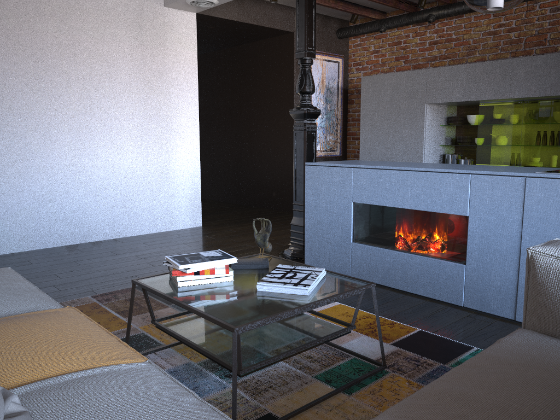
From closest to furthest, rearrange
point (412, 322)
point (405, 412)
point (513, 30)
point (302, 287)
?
1. point (405, 412)
2. point (302, 287)
3. point (412, 322)
4. point (513, 30)

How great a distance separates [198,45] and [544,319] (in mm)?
6701

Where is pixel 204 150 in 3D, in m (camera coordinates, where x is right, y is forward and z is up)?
(-1.29, 8.28, 1.08)

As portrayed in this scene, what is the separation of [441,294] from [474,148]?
340cm

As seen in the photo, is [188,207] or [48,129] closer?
[48,129]

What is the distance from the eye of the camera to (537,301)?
1656 mm

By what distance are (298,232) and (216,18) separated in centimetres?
300

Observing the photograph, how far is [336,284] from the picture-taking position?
82.0 inches

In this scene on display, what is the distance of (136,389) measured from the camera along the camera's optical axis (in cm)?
123

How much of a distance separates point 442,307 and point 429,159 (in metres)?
3.09

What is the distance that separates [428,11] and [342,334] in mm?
5025

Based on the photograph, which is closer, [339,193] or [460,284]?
[460,284]

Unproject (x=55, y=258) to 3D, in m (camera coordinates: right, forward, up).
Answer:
(-1.95, 4.21, -0.40)

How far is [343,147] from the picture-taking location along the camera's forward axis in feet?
24.0

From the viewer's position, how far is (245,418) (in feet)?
5.84

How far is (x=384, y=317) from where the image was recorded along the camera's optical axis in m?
2.81

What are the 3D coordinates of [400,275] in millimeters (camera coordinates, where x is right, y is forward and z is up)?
(808, 3264, -422)

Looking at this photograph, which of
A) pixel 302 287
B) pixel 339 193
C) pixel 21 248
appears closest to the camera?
pixel 302 287

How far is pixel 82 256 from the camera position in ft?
14.1

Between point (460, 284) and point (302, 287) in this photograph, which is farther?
point (460, 284)

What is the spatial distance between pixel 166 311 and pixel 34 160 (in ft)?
8.16

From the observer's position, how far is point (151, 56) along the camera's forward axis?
5115 mm

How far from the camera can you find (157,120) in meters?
5.24
